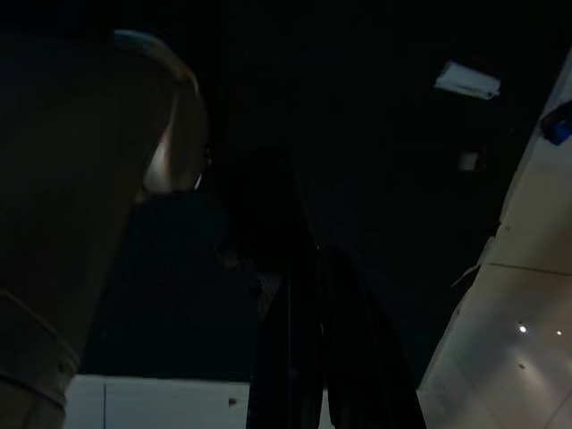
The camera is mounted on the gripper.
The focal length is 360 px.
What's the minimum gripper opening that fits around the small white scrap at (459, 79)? about 1.3 in
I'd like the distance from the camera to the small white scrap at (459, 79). about 19.9 in
